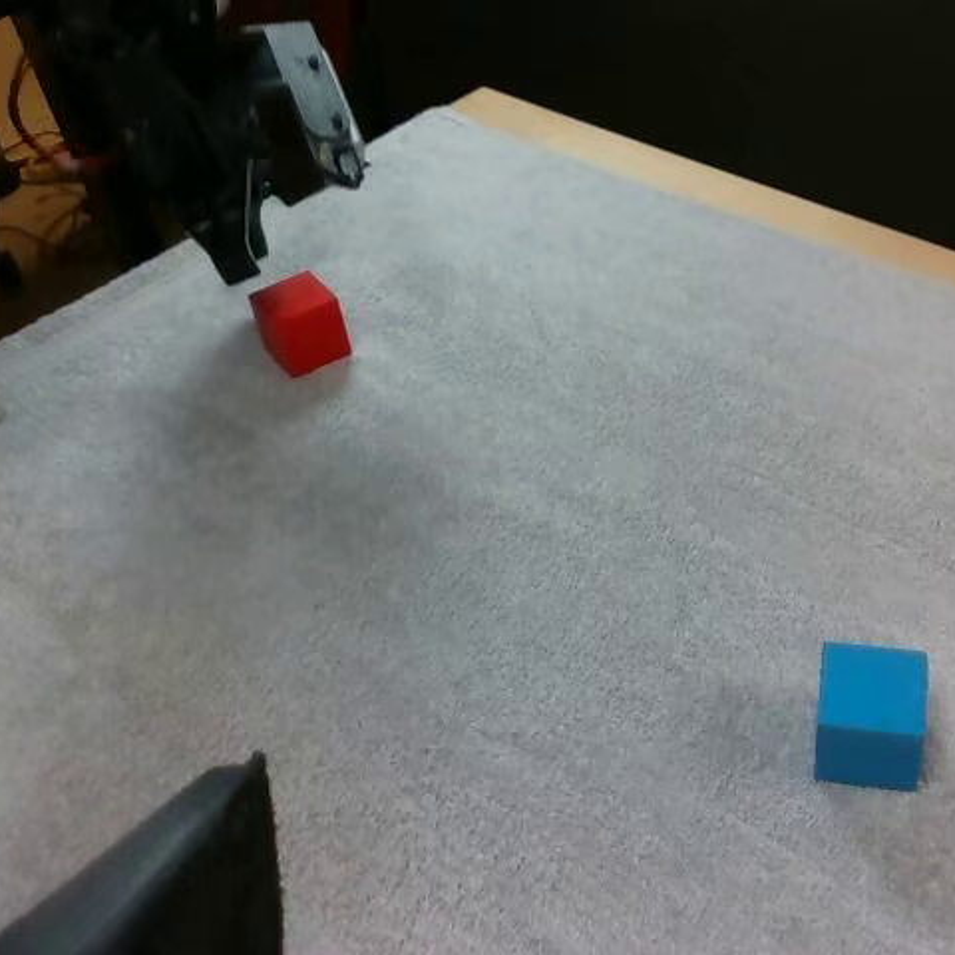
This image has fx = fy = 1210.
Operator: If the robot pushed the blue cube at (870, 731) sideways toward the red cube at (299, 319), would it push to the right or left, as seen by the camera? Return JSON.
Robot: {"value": "left"}
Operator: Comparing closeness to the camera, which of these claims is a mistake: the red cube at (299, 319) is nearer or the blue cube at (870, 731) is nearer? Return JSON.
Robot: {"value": "the red cube is nearer"}
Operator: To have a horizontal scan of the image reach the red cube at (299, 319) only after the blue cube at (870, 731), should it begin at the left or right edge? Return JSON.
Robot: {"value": "right"}
